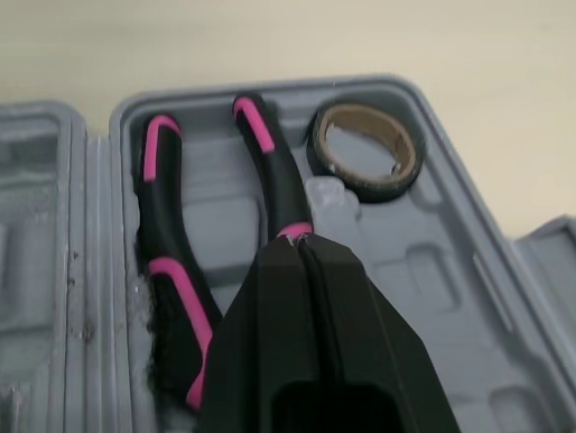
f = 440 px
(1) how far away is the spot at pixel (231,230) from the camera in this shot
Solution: 5.7 inches.
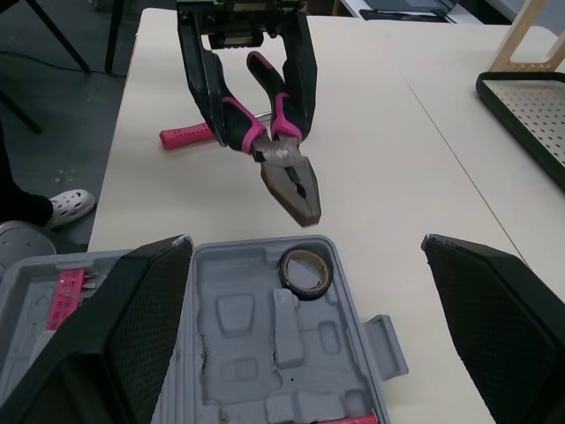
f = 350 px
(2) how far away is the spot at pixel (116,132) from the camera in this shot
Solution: 15.0 inches.
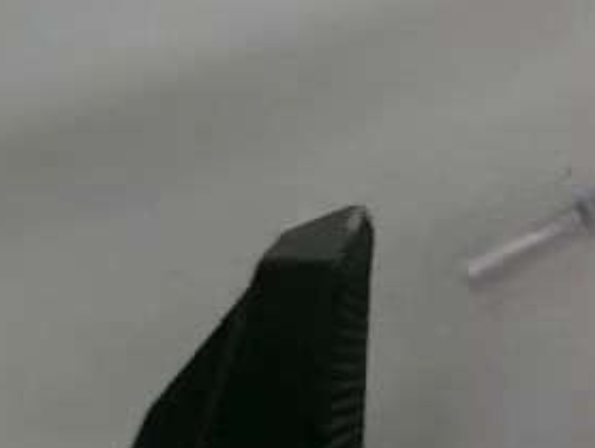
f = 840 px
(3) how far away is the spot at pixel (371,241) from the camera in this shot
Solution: 3.9 inches.
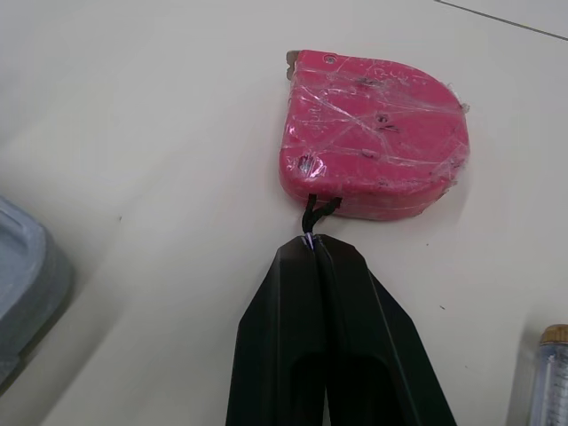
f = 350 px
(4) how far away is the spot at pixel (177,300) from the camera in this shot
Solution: 3.6 inches.
